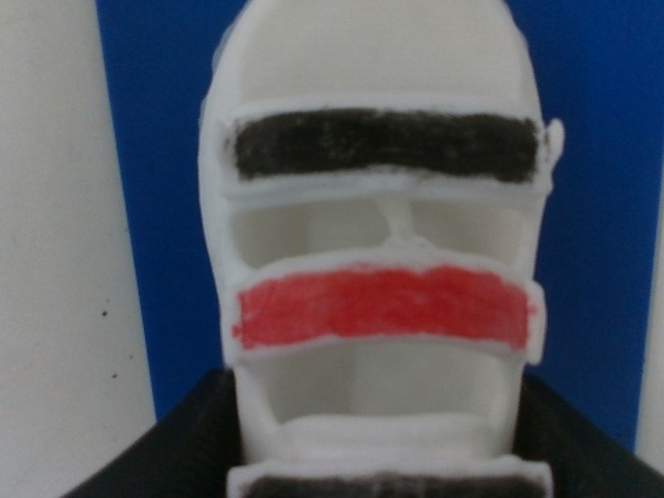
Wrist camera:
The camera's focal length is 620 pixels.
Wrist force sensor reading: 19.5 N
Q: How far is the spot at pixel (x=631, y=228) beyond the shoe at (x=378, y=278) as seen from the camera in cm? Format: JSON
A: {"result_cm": 3.7}
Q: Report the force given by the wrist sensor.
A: 19.5 N
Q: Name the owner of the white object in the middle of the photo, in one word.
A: Unknown
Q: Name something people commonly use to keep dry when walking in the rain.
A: An umbrella
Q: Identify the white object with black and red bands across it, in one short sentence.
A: It looks like a white sandal or a small model of one.
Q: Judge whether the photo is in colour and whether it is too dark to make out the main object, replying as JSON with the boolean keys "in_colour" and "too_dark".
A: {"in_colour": true, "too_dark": false}
